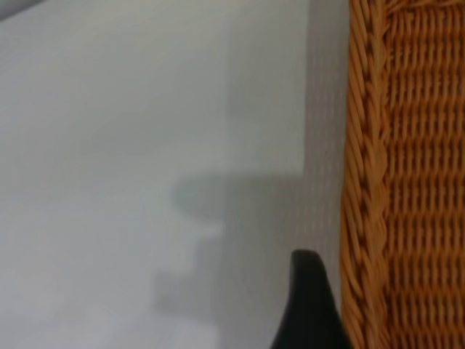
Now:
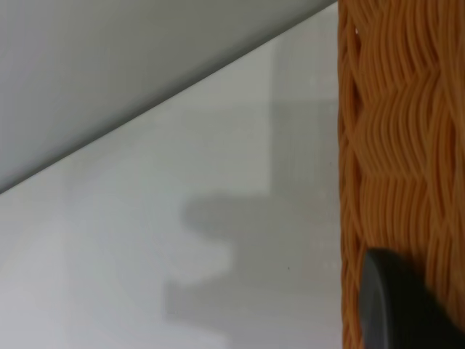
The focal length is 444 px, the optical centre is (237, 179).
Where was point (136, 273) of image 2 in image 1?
[91, 134]
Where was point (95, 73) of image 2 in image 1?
out of view
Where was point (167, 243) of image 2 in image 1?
[125, 106]
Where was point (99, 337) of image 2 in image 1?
[48, 194]
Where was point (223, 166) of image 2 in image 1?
[191, 30]
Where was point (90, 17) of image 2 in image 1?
out of view
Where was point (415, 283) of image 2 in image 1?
on the gripper
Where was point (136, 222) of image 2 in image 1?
[94, 82]
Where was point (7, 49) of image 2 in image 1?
out of view
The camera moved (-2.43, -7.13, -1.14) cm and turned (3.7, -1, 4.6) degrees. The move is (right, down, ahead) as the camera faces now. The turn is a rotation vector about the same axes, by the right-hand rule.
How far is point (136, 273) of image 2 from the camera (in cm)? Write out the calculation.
In image 1: (91, 134)
Lens distortion: small
With the camera's turn undone = (91, 134) rotated by (-3.7, 1, -4.6) degrees = (98, 174)
Parallax in y = 174 − 273 = -99 px
Pixels from centre = 174 − 179 = -5 px
Depth = (focal length × move down − pixels from centre × move ahead) / parallax = (444 × (-7.13) − (-5) × (-1.14)) / (-99) = (-3165.72 − 5.7) / (-99) = -3171.42 / (-99) = 32.0 cm
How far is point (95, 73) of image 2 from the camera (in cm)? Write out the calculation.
In image 1: out of view, so can't triangulate
Depth ≈ 29.7 cm
